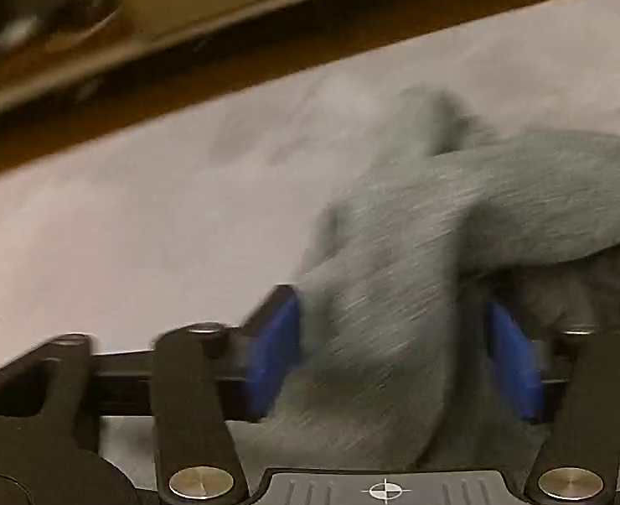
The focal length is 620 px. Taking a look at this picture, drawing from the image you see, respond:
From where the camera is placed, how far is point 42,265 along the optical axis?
384 millimetres

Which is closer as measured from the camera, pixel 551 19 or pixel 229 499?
pixel 229 499

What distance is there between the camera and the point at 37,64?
4.550 feet

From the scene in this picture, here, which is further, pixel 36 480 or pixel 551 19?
pixel 551 19

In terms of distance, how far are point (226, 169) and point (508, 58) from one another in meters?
0.199

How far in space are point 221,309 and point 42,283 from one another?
5.49 inches

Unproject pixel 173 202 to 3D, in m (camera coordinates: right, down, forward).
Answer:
(-0.085, -0.030, 0.385)

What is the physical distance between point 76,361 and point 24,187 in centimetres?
42.3

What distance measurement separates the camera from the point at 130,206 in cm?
39.7

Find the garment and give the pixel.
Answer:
[514, 202]

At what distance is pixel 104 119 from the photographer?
1483mm

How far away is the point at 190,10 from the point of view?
4.024 feet

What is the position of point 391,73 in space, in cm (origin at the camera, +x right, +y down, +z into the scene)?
(5.5, -12.2, 41.2)

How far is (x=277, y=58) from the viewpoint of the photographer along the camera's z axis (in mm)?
1399

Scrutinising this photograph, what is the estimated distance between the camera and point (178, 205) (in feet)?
1.254

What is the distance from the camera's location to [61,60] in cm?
136.8

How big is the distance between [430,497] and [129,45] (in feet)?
4.612
